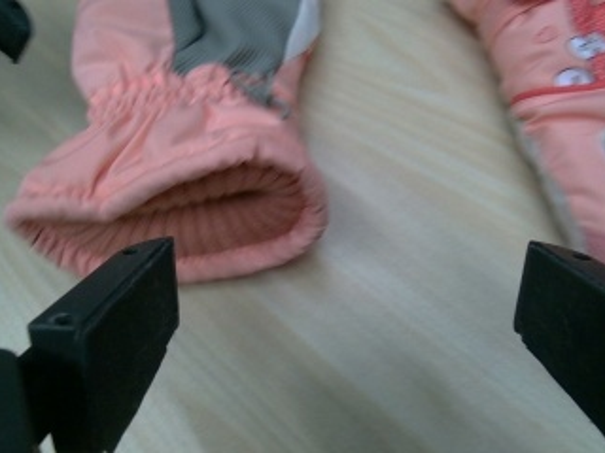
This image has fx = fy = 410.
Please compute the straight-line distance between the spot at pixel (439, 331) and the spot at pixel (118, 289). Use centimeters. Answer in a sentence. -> distance from the spot at pixel (439, 331) to the spot at pixel (118, 289) is roughly 10.4 cm
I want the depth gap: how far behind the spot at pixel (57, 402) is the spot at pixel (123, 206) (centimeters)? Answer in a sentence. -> Along the depth axis, the spot at pixel (123, 206) lies beyond the spot at pixel (57, 402) by 5.6 cm.
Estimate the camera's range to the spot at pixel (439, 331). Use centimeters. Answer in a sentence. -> Seen from the camera, the spot at pixel (439, 331) lies at a depth of 13.5 cm.
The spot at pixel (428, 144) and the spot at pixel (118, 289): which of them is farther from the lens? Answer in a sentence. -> Comparing the spot at pixel (428, 144) with the spot at pixel (118, 289), the object at greater depth is the spot at pixel (428, 144).
